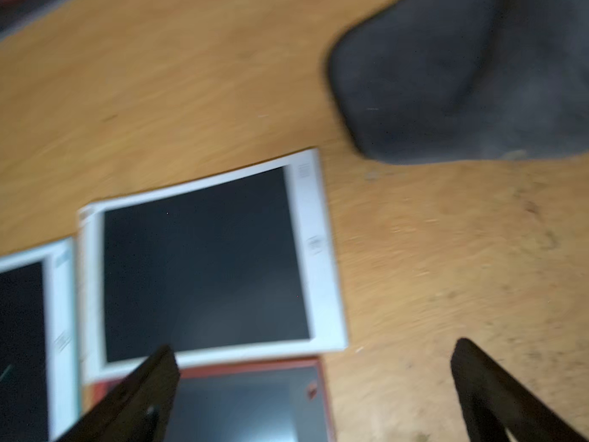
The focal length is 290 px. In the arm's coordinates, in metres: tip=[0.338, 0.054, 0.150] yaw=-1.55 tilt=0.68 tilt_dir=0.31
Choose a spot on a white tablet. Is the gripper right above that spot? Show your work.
White tablet: at (203, 263)
Where the gripper would land: (342, 297)
Error right in the image ≈ -0.124 m
Error up in the image ≈ 0.023 m
Image right, in the arm's axes = (cos(yaw), sin(yaw)) = (cos(-1.55), sin(-1.55)) = (0.021, -1.000)
Image up, in the arm's axes = (-sin(yaw), cos(yaw)) = (1.000, 0.021)
Move = error right * image right + error up * image up = -0.124 * (0.021, -1.000) + 0.023 * (1.000, 0.021) = (0.020, 0.124) m
Target = tip + move = (0.338, 0.054) + (0.020, 0.124) = (0.358, 0.178) m
Length of the move = sqrt(0.020^2 + 0.124^2) = 0.126 m
Lined up (within 0.02 m)? 0.126 >= 0.02, so no
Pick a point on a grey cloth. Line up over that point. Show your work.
Grey cloth: at (490, 64)
Where the gripper would land: (342, 297)
Error right in the image ≈ 0.110 m
Error up in the image ≈ 0.156 m
Image right, in the arm's axes = (cos(yaw), sin(yaw)) = (cos(-1.55), sin(-1.55)) = (0.021, -1.000)
Image up, in the arm's axes = (-sin(yaw), cos(yaw)) = (1.000, 0.021)
Move = error right * image right + error up * image up = 0.110 * (0.021, -1.000) + 0.156 * (1.000, 0.021) = (0.158, -0.107) m
Target = tip + move = (0.338, 0.054) + (0.158, -0.107) = (0.496, -0.053) m
Length of the move = sqrt(0.158^2 + (-0.107)^2) = 0.191 m
Lined up before the move (within 0.02 m)? 0.191 >= 0.02, so no
